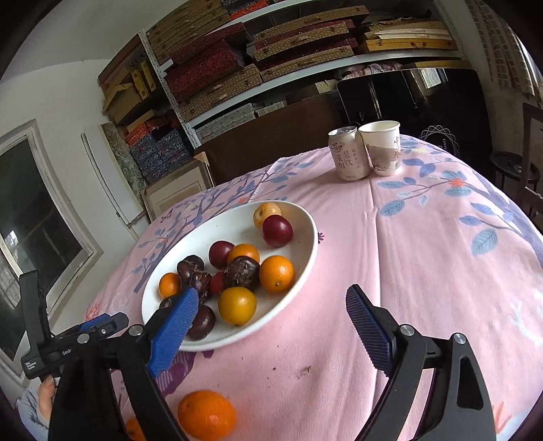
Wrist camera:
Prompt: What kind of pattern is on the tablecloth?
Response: Leaves and flowers on branches

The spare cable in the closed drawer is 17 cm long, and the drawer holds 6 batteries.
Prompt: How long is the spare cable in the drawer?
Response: 17 cm

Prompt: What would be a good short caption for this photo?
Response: A bowl of fruit on a table

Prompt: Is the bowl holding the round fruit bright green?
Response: No, the bowl is white.

Prompt: From the camera's viewpoint, is point x=287, y=347 closer in than the cloth at x=266, y=390?
Response: nope

Prompt: how far away is the white drink can at x=347, y=154 from the cloth at x=266, y=390
(Unit: inches)
Response: 13.6 inches

Prompt: From the camera, how far is the white drink can at x=347, y=154? (Unit: inches)
Response: 12.6 inches

